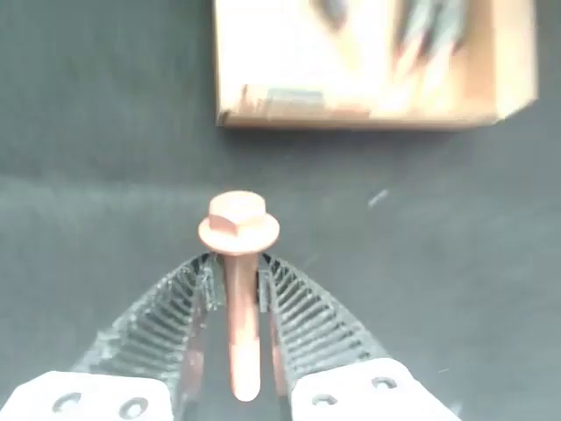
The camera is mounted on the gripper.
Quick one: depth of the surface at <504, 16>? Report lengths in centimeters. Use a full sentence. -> The picture puts the surface at <504, 16> at a depth of 18.7cm.
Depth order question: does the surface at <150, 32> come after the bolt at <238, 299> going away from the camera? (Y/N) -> Y.
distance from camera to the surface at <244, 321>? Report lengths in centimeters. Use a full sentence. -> The surface at <244, 321> has a depth from the camera of 12.5cm.
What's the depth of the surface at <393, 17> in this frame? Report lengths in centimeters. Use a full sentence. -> From the viewpoint of this photo, the surface at <393, 17> is 19.4cm away.
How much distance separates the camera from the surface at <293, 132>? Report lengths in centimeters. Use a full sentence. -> The distance between the lens and the surface at <293, 132> is 20.9cm.
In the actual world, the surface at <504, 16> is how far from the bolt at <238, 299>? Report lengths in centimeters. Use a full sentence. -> The estimated distance from the bolt at <238, 299> to the surface at <504, 16> is 18.1cm.
